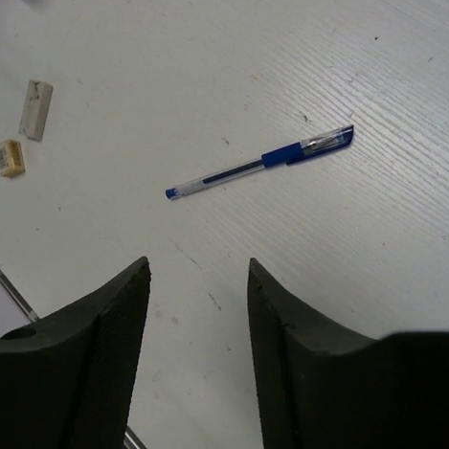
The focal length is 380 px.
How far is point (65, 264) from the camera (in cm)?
35.5
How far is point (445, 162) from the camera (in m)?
0.23
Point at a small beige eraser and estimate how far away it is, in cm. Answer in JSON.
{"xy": [37, 100], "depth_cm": 35.4}
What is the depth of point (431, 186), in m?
0.24
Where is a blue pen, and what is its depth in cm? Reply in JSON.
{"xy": [325, 143], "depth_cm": 25.8}
